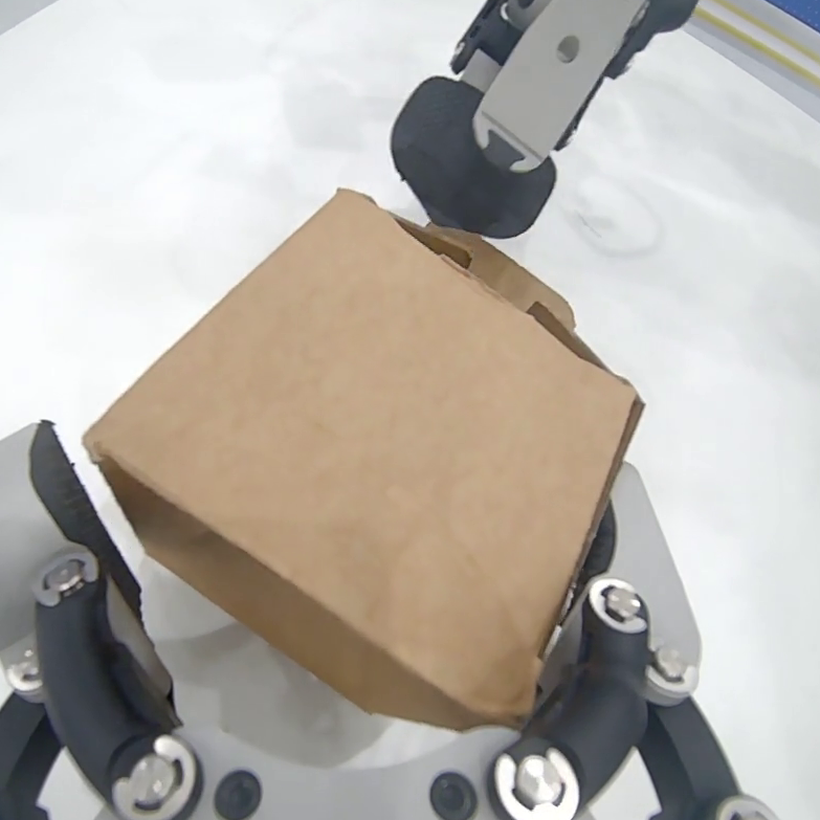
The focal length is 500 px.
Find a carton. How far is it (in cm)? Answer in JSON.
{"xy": [378, 456], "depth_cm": 9.1}
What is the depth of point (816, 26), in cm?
206.2
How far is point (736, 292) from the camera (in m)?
0.282
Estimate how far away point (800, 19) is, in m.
2.069
